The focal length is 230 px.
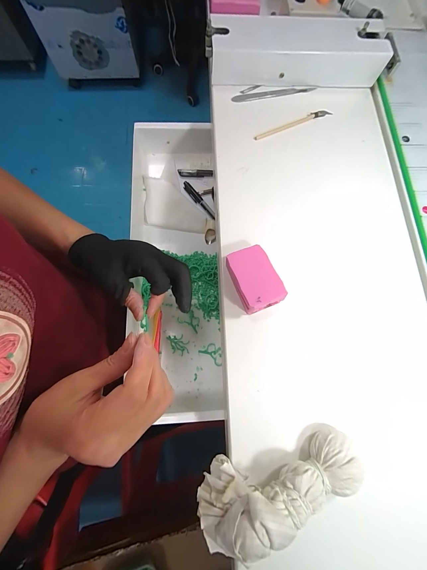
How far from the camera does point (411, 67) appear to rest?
0.37 meters

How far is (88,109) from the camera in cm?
131.9

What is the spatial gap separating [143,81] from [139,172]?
131.0cm

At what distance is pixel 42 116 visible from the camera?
4.300ft

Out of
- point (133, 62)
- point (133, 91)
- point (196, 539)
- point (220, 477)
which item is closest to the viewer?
point (220, 477)

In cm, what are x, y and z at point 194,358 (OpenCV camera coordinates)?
(-3.0, 11.3, 35.6)

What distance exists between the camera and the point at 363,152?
35.9cm

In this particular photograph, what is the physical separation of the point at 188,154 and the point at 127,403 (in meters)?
0.44

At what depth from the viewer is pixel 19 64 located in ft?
3.98

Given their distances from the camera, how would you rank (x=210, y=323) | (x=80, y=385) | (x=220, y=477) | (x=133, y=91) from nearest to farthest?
1. (x=80, y=385)
2. (x=220, y=477)
3. (x=210, y=323)
4. (x=133, y=91)

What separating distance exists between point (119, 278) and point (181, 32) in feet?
4.99

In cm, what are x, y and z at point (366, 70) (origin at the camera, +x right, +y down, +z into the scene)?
(22.7, -31.8, 34.2)

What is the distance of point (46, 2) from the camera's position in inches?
37.21

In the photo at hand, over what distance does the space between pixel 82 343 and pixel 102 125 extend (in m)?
1.56

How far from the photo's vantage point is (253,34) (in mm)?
326

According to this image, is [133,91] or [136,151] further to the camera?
[133,91]

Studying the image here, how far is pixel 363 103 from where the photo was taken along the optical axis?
0.35 meters

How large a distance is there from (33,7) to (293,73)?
4.419 ft

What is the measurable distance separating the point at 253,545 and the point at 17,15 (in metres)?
1.93

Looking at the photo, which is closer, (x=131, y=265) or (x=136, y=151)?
(x=131, y=265)

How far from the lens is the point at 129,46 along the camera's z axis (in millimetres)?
1102

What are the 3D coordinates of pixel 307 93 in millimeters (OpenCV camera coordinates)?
(147, -300, 361)

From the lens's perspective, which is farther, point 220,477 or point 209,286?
point 209,286
